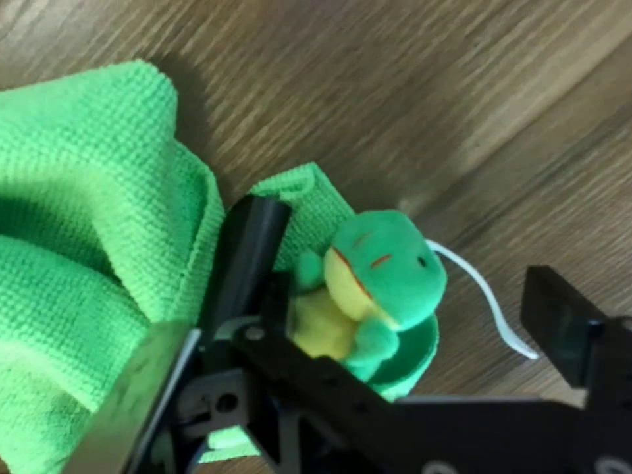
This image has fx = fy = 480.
[request] depth from camera for the green cloth at column 41, row 197
Tell me briefly.
[reply] 14.4 cm or so.
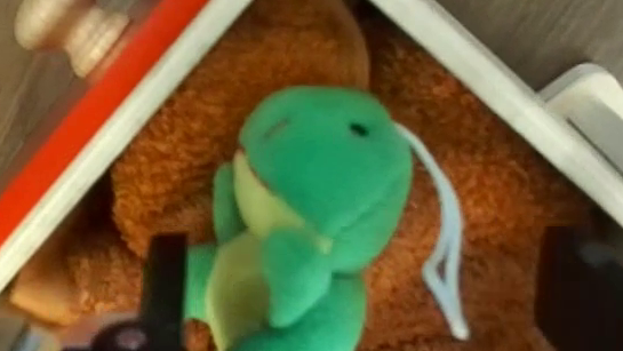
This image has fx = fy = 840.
[request] depth from camera for the open red drawer at column 124, row 85
Tell me briefly.
[reply] 14.8 cm or so.
